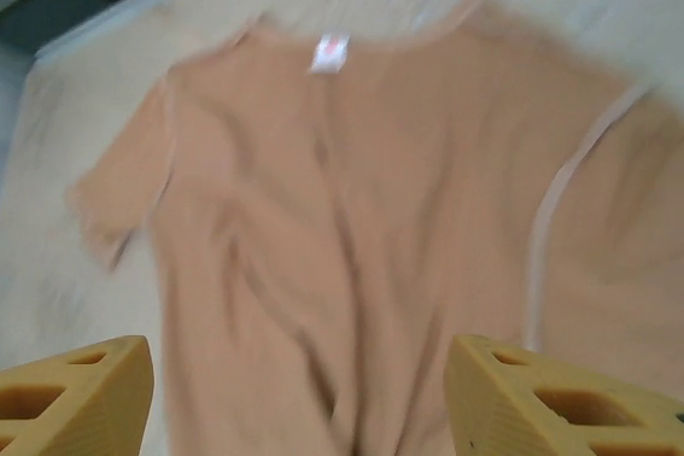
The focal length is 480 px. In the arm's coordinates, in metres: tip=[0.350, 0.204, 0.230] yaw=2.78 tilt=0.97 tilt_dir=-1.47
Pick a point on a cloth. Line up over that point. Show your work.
Cloth: at (337, 218)
Where the gripper would land: (514, 361)
Error right in the image ~ -0.108 m
Error up in the image ~ 0.100 m
Image right, in the arm's axes = (cos(yaw), sin(yaw)) = (cos(2.78), sin(2.78)) = (-0.935, 0.354)
Image up, in the arm's axes = (-sin(yaw), cos(yaw)) = (-0.354, -0.935)
Move = error right * image right + error up * image up = -0.108 * (-0.935, 0.354) + 0.100 * (-0.354, -0.935) = (0.066, -0.132) m
New position = tip + move = (0.350, 0.204) + (0.066, -0.132) = (0.416, 0.072) m
Length of the move = sqrt(0.066**2 + (-0.132)**2) = 0.148 m
Lined up to begin with (within 0.02 m)? 0.148 >= 0.02, so no
